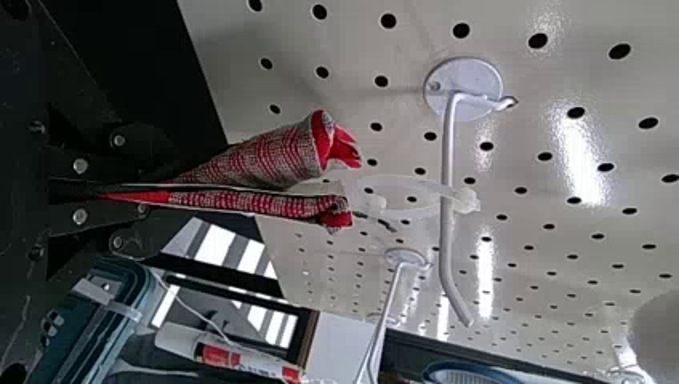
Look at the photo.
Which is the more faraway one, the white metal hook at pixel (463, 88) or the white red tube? The white red tube
